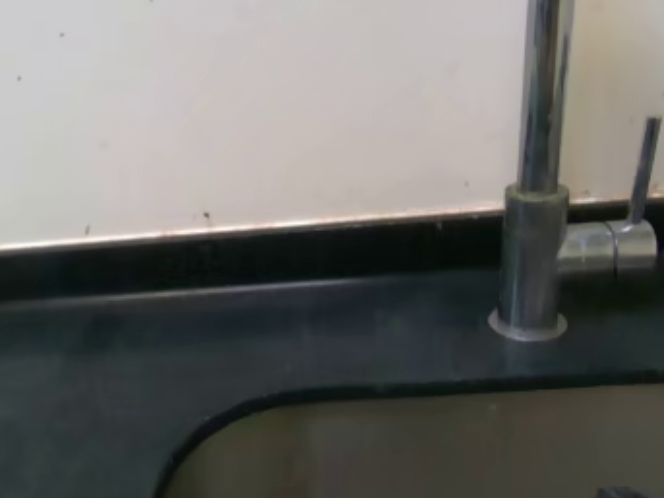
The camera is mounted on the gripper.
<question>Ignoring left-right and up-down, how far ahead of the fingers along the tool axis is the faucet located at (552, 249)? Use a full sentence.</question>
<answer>Depth-wise, along the approach, the faucet located at (552, 249) lies in front of the fingers by 28.9 centimetres.</answer>
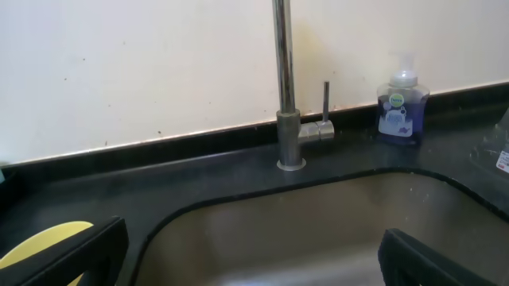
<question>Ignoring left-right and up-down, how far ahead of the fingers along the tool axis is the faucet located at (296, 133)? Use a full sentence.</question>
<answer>Depth-wise, along the approach, the faucet located at (296, 133) lies in front of the fingers by 30.7 centimetres.</answer>
